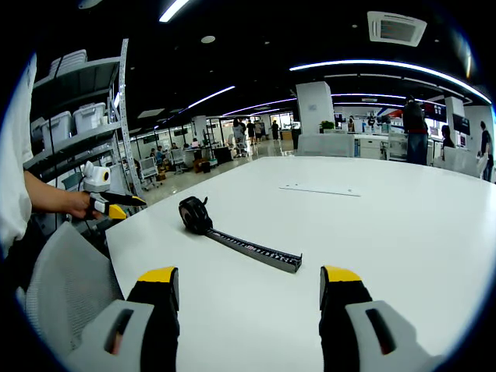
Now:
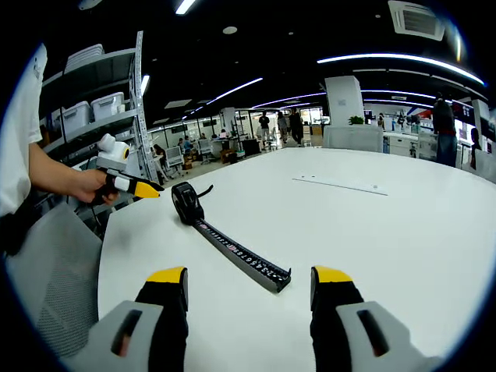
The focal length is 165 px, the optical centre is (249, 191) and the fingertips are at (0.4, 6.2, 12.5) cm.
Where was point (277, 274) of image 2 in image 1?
[293, 259]
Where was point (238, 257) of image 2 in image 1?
[258, 254]
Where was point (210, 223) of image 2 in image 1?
[220, 231]
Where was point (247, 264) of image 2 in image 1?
[267, 257]
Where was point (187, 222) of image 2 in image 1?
[198, 232]
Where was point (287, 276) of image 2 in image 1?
[299, 260]
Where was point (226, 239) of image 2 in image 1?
[242, 241]
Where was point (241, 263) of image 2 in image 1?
[261, 258]
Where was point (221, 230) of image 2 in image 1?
[232, 235]
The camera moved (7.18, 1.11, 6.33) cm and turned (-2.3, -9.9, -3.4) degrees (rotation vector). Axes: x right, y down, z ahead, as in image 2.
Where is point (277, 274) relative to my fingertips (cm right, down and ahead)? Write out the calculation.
Match in image 1: (293, 259)
Lens distortion: small
With the camera's turn undone = (293, 259) rotated by (2.3, 9.9, 3.4) degrees = (320, 259)
Parallax in x = 320 - 277 = 43 px
Pixels from centre = 320 - 249 = 71 px
Depth = (focal length × move right - pixels from centre × move ahead) / parallax = (165 × 7.18 - 71 × 6.33) / 43 = (1184.7 - 449.43) / 43 = 735.27 / 43 = 17.1 cm
Right of the camera ≈ 3.1 cm
Down from the camera ≈ 9.6 cm
From the fingertips = (right, down, depth) - fingertips = (3.1, 9.6, 17.1) - (0.4, 6.2, 12.5) = (2.7, 3.4, 4.6) cm
Would the fingertips close on that exact spot? no
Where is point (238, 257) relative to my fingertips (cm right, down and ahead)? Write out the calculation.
Match in image 1: (258, 254)
Lens distortion: small
With the camera's turn undone = (258, 254) rotated by (2.3, 9.9, 3.4) degrees = (283, 249)
Parallax in x = 283 - 238 = 45 px
Pixels from centre = 283 - 249 = 34 px
Depth = (focal length × move right - pixels from centre × move ahead) / parallax = (165 × 7.18 - 34 × 6.33) / 45 = (1184.7 - 215.22) / 45 = 969.48 / 45 = 21.5 cm
Right of the camera ≈ -1.6 cm
Down from the camera ≈ 9.2 cm
From the fingertips = (right, down, depth) - fingertips = (-1.6, 9.2, 21.5) - (0.4, 6.2, 12.5) = (-2.0, 3.0, 9.0) cm
Would the fingertips close on that exact spot? no
